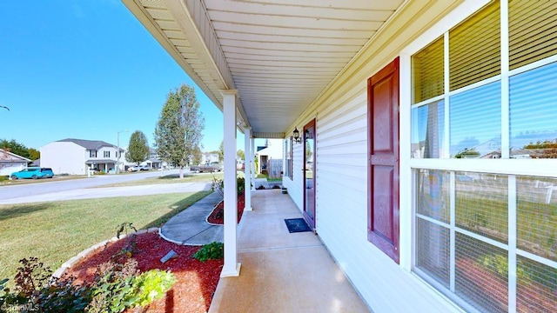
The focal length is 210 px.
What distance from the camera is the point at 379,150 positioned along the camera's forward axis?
196 centimetres

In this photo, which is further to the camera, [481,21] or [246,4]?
[246,4]

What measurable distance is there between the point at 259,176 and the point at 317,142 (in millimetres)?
15054

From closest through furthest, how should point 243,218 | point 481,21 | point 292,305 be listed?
1. point 481,21
2. point 292,305
3. point 243,218

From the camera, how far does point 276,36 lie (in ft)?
6.25

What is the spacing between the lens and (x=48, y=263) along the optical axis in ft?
11.5

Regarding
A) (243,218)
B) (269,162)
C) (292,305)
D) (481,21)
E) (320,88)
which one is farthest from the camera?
(269,162)

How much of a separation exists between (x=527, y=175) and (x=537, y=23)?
0.63 meters

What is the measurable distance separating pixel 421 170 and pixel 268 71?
208cm

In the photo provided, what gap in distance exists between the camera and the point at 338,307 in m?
2.18

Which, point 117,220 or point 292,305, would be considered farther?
point 117,220

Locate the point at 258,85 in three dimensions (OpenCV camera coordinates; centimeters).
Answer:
(-31, -112, 329)

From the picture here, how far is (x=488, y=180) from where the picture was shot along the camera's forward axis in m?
1.03

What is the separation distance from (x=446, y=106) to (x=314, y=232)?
11.6 feet

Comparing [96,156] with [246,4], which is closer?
[246,4]

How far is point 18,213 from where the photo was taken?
7.07 m

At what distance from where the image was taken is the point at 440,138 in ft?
4.35

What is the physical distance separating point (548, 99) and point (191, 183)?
17.3m

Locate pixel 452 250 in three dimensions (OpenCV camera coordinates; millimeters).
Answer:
(1039, 562, 1243)

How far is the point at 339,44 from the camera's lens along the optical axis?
2.06 meters

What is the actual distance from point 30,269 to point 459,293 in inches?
147

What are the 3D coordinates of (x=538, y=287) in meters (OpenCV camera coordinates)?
(1.07, 0.54, 0.86)

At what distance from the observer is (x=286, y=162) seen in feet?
29.4
